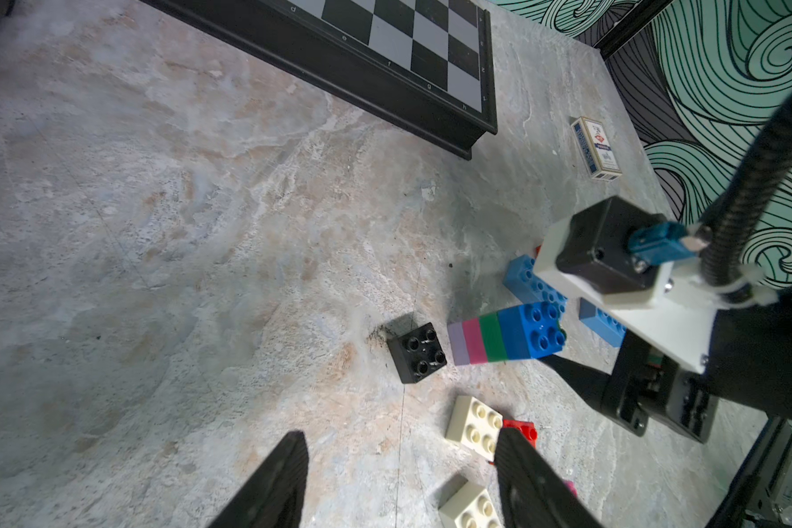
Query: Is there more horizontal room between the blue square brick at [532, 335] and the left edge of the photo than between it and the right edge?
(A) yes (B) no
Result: (A) yes
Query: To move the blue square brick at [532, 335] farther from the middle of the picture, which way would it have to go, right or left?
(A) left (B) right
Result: (B) right
